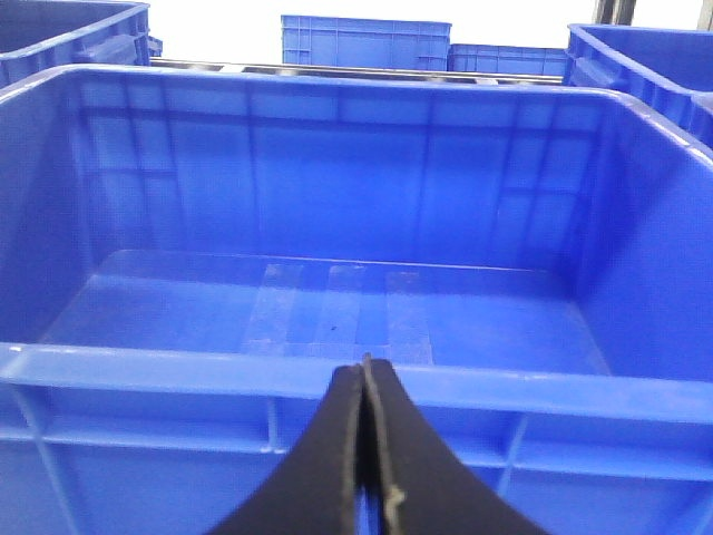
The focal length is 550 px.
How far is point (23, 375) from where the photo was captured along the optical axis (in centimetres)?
14.6

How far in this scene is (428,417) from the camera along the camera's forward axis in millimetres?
159

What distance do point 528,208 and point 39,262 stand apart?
14.58 inches

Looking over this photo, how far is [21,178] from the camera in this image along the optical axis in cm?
36.3

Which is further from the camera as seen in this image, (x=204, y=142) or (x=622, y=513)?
(x=204, y=142)

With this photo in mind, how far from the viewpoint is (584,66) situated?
0.61 meters

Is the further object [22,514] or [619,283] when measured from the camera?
[619,283]

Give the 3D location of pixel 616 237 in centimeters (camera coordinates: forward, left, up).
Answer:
(38.5, -18.4, 1.2)

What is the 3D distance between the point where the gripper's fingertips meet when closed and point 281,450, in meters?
0.06

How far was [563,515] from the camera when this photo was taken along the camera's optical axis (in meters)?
0.18

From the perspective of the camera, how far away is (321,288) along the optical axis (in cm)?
45.2

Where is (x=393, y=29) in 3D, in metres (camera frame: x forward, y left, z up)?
(1.353, -0.100, 0.552)

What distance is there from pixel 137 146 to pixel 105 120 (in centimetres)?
2.9

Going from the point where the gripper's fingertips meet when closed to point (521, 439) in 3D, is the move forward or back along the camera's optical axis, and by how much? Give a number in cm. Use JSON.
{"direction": "forward", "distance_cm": 4.6}

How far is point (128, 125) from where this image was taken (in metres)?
0.43

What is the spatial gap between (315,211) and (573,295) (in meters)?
0.22

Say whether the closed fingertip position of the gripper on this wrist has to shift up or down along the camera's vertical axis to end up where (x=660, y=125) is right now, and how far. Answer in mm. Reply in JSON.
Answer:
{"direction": "up", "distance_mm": 112}

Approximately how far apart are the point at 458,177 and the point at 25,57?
0.36 m

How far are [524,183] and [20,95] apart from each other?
0.36m

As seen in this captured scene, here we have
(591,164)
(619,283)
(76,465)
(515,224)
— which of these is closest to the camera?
(76,465)

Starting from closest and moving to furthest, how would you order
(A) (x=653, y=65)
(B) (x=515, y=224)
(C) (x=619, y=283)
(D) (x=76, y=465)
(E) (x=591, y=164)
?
(D) (x=76, y=465) < (C) (x=619, y=283) < (E) (x=591, y=164) < (B) (x=515, y=224) < (A) (x=653, y=65)

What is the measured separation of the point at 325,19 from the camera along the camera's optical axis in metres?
1.34

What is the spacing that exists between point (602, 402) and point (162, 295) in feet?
1.19

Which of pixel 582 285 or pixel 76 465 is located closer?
pixel 76 465

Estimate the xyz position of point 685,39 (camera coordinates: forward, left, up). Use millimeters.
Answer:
(678, -408, 264)

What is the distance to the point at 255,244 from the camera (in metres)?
0.48

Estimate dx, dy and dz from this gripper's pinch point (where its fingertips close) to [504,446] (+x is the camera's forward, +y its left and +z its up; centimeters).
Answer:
(4.6, -4.1, -2.4)
